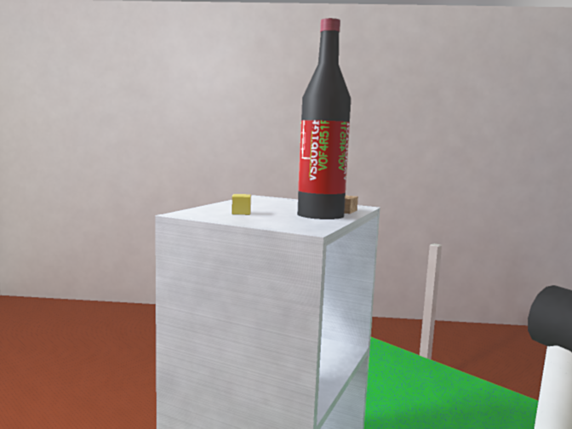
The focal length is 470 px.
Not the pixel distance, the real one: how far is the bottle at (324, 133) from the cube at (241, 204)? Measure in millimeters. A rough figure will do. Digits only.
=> 169
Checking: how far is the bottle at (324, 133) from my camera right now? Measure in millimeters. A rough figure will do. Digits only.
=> 716
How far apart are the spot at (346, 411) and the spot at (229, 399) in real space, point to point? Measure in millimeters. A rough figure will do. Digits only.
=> 351
